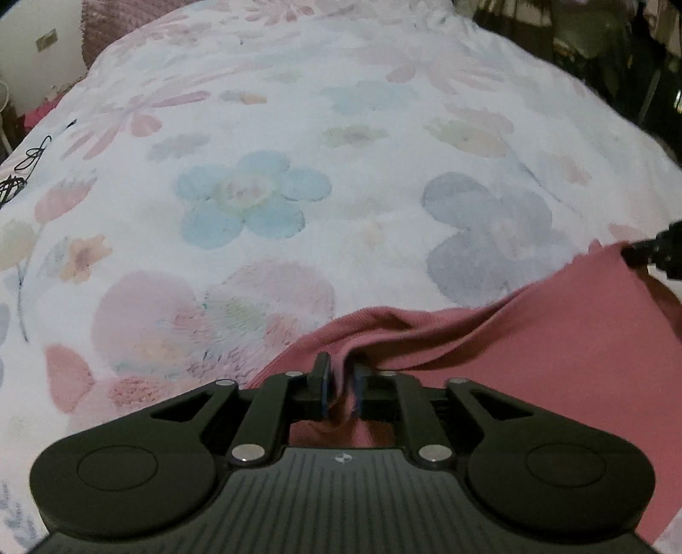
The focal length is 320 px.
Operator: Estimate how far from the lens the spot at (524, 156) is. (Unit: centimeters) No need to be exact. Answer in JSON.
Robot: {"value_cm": 34}
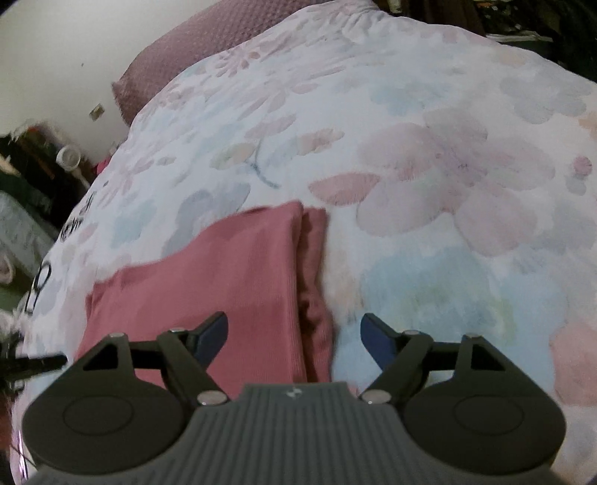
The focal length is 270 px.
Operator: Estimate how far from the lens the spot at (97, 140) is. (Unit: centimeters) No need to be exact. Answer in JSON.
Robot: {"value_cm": 208}
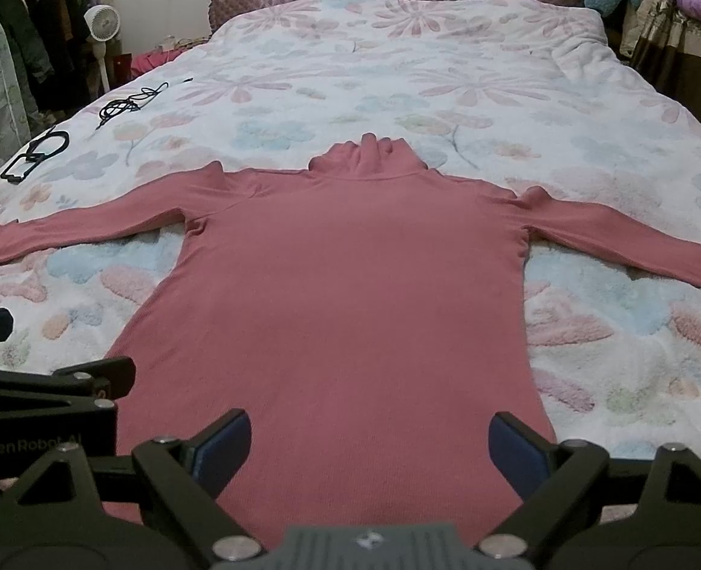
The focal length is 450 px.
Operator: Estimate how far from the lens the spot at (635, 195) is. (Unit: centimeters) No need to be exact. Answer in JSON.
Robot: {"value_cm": 56}
